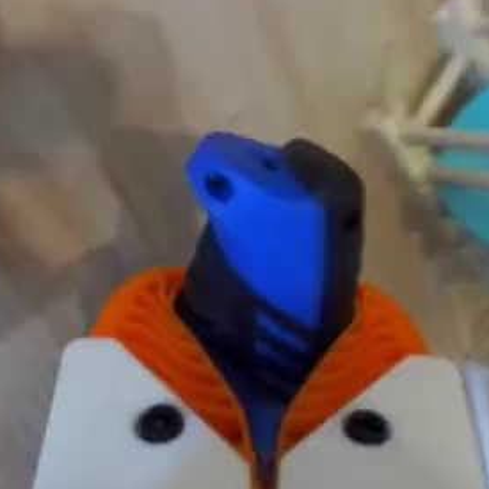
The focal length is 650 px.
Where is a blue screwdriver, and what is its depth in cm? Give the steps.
Pixel: (271, 274)
Opposite edges: (176, 308), (351, 321)
Span in the image = √((351 - 176)² + (321 - 308)²) = 175 px
True span ≈ 4.8 cm
Depth = focal length · true span / span in the image = 650 · 4.8 / 175 = 17.8 cm
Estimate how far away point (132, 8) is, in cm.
21.0
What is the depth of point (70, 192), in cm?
20.8
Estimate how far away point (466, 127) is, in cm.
30.9
